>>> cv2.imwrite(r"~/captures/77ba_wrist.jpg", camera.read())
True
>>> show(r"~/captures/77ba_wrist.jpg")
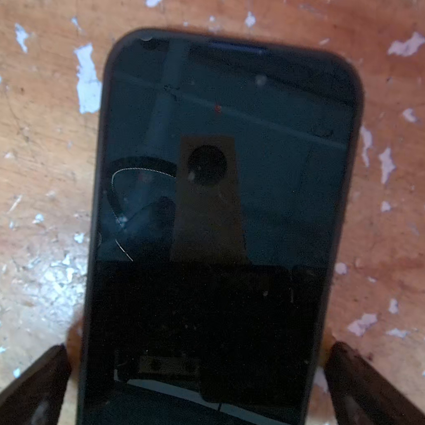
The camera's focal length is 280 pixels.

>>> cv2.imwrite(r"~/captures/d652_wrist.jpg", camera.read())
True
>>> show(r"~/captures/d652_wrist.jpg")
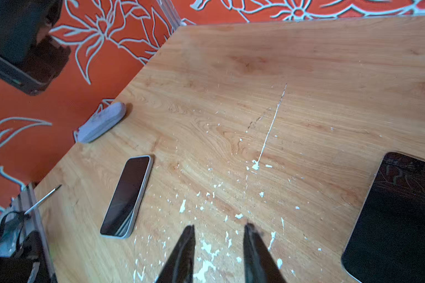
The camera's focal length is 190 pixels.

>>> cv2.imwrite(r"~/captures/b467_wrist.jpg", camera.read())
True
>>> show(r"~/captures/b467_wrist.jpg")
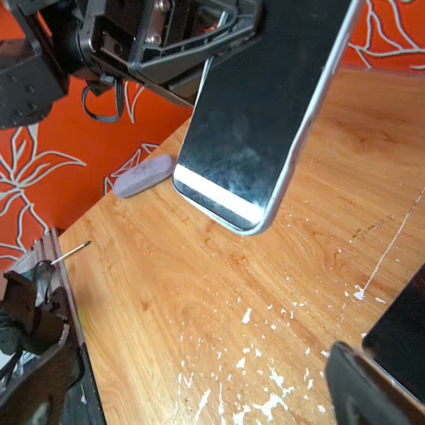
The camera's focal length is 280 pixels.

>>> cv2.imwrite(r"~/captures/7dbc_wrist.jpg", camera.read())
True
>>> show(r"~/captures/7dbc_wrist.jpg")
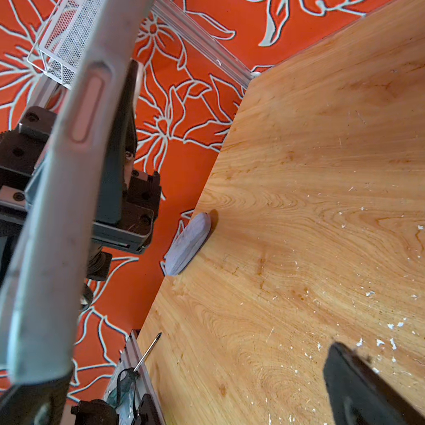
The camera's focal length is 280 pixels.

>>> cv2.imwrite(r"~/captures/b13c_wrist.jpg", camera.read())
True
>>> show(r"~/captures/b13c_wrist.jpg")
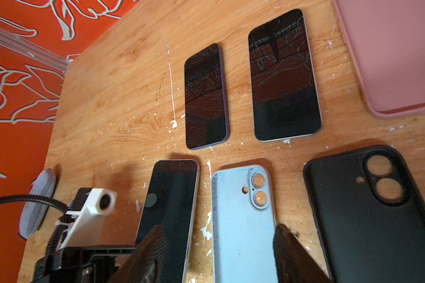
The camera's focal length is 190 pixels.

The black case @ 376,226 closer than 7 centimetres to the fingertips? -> No
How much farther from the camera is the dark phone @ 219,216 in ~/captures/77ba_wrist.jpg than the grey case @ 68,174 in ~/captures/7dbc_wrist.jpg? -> 3.3 centimetres
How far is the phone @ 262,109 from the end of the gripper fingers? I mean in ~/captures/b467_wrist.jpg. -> 11.6 centimetres
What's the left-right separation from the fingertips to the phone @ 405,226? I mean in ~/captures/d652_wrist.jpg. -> Right: 19.9 centimetres
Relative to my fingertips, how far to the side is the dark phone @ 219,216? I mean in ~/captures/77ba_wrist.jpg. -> Right: 0.8 centimetres
